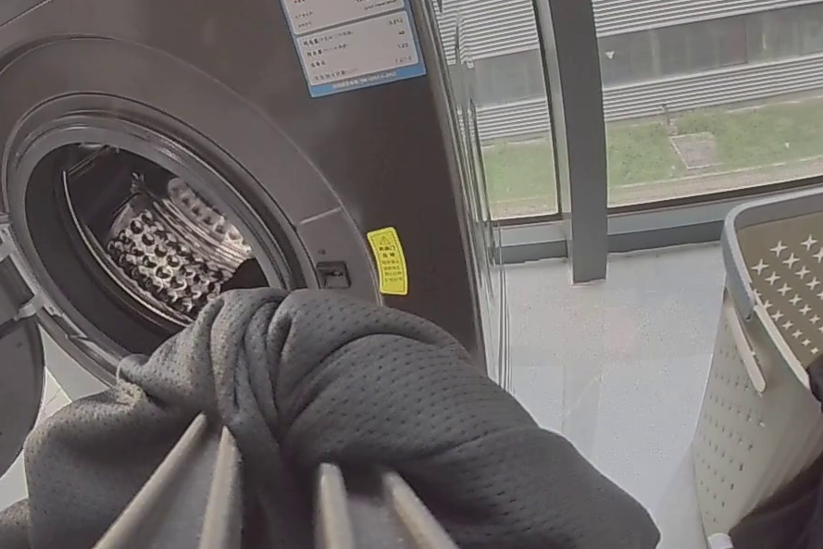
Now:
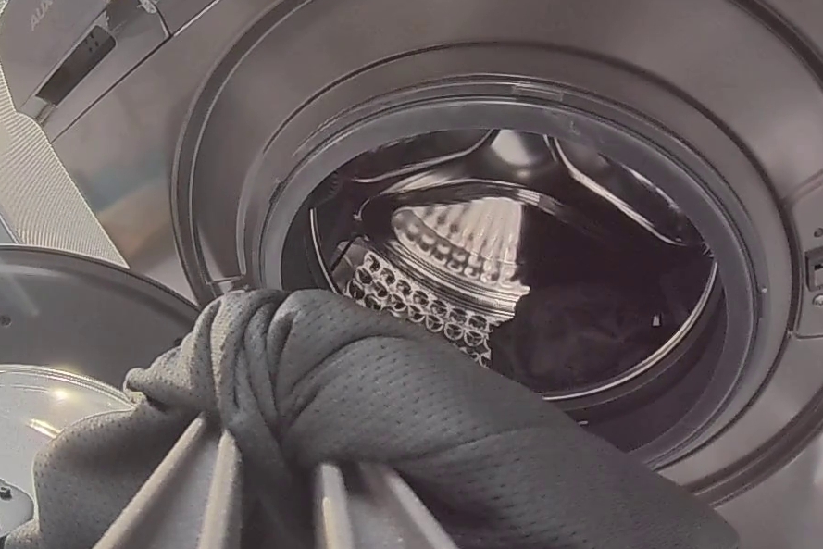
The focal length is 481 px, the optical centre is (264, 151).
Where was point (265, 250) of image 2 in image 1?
[15, 199]
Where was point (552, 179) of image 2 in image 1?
hidden
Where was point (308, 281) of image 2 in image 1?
[56, 225]
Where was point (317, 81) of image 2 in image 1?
[38, 99]
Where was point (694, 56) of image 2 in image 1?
[229, 131]
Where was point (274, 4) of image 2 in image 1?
[12, 49]
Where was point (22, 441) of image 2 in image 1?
out of view
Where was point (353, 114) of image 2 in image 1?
[55, 124]
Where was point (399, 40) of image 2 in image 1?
[77, 86]
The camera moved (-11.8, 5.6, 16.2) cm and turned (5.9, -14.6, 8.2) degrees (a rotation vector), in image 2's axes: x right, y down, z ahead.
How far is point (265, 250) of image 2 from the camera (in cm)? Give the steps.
Same point in image 1: (15, 199)
Lens distortion: too large to triangulate
Estimated depth ≈ 33.4 cm
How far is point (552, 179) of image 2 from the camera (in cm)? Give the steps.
Same point in image 1: hidden, so can't triangulate
Estimated depth ≈ 48.4 cm
